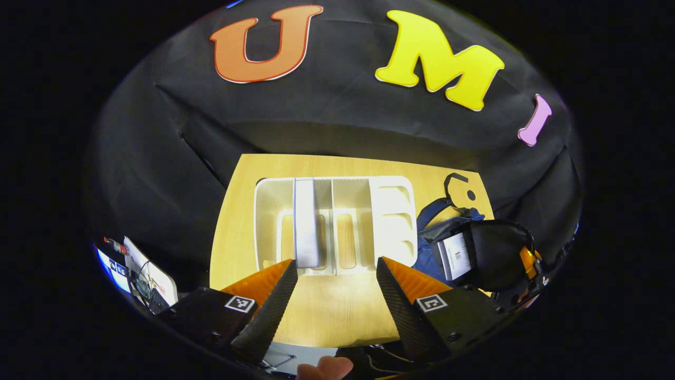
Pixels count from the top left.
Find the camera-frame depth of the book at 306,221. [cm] 26.4 cm
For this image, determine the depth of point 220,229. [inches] 17.5 in
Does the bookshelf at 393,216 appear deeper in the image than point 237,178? no
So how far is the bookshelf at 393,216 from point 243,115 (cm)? 56.8 cm
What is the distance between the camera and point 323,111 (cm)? 43.1 cm
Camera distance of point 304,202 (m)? 0.279 m
